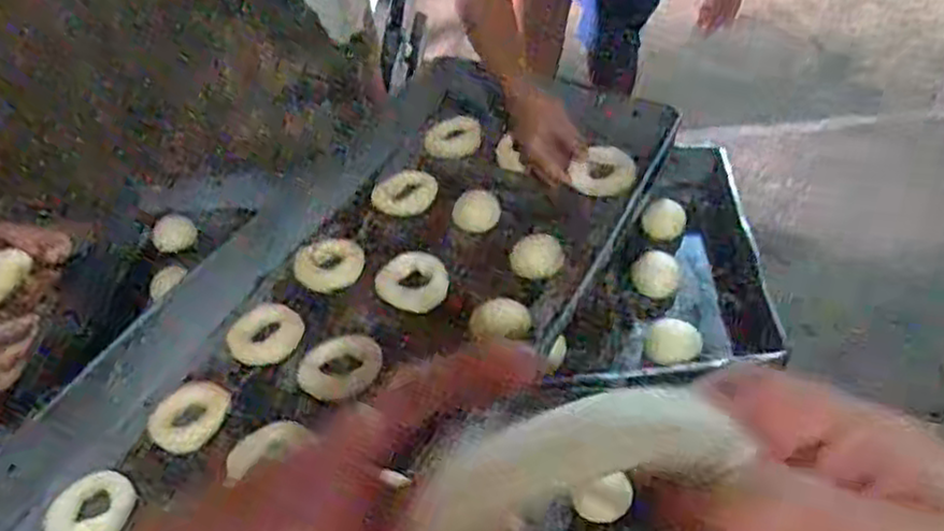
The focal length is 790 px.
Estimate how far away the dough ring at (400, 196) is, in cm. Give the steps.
Edge pixels: (371, 193), (437, 193)
Actual size ≈ 8.2 cm
Apparent size = 437 - 371 = 66 px
Distance = focal length × actual size / apparent size = 790 × 8.2 / 66 = 98.2 cm
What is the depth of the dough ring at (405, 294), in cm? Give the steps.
Edge pixels: (374, 282), (449, 283)
Actual size ≈ 8.5 cm
Apparent size = √((449 - 374)² + (283 - 282)²) = 75 px
Distance = focal length × actual size / apparent size = 790 × 8.5 / 75 = 89.5 cm
